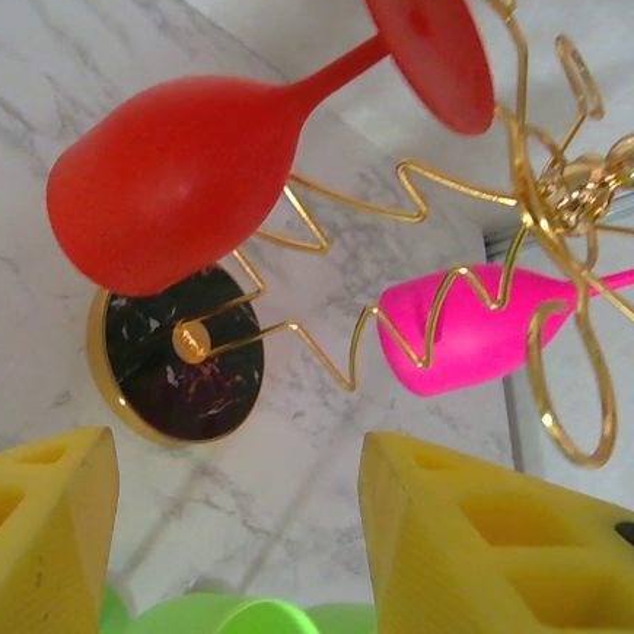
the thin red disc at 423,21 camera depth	16.7 cm
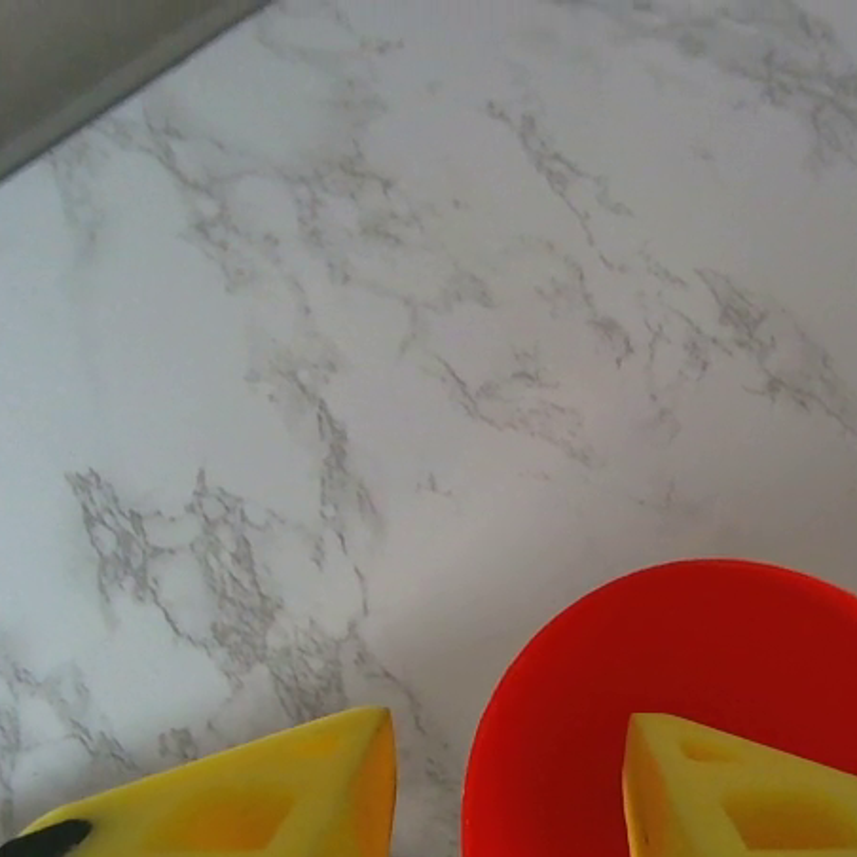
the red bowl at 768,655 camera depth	12.2 cm
